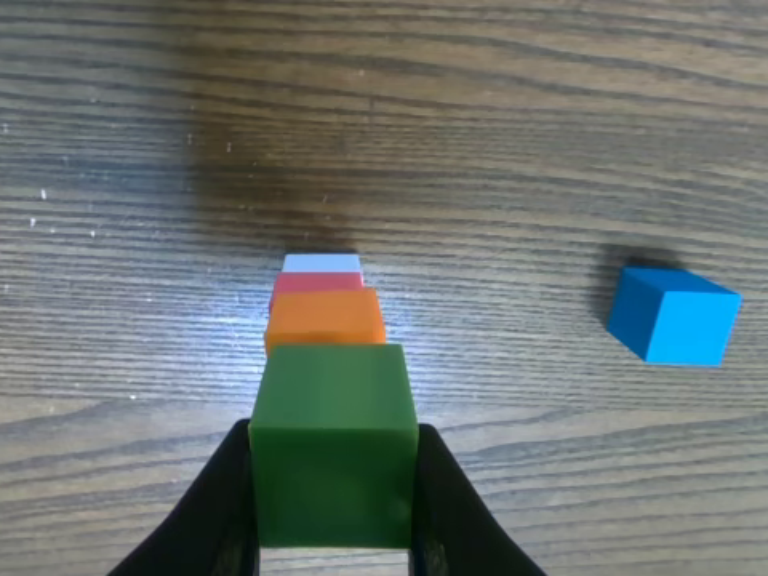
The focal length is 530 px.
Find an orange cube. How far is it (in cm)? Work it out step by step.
Location: (314, 317)
Opposite edges: (269, 323), (379, 314)
Span in pixels = sqrt((379 - 269)^2 + (323 - 314)^2) = 110 px
Real span: about 2.4 cm
Distance from the camera = focal length * real span / span in pixels = 530 * 2.4 / 110 = 11.6 cm
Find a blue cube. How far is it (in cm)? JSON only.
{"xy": [674, 309], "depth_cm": 16.7}
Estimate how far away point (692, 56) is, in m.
0.169
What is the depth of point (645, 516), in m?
0.226
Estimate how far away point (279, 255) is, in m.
0.187
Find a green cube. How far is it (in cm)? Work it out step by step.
Location: (332, 426)
Opposite edges: (252, 446), (416, 446)
Span in pixels = 416 - 252 = 164 px
Real span: about 2.6 cm
Distance from the camera = focal length * real span / span in pixels = 530 * 2.6 / 164 = 8.4 cm
